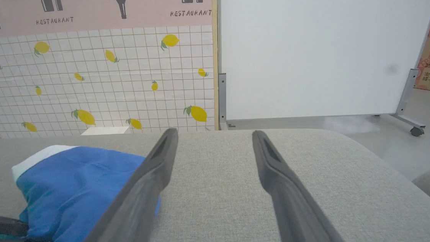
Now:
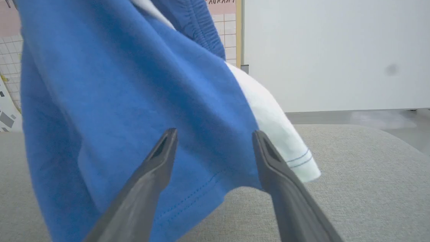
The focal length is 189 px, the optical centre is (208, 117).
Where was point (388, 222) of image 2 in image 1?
[334, 212]
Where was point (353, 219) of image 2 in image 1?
hidden
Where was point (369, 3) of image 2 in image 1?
[333, 18]
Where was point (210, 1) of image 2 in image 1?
[188, 13]
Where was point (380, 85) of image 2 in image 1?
[345, 92]
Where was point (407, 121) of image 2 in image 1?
[372, 126]
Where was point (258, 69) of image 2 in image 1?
[235, 76]
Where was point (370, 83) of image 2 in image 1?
[336, 91]
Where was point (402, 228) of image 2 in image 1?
[345, 217]
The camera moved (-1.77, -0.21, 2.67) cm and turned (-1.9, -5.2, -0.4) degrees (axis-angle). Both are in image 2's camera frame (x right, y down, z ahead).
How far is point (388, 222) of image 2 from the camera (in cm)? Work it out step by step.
Match in image 1: (334, 212)
Lens distortion: too large to triangulate
Estimated depth: about 20.3 cm
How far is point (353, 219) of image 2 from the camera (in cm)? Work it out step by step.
Match in image 1: hidden, so can't triangulate
Estimated depth: about 20.9 cm
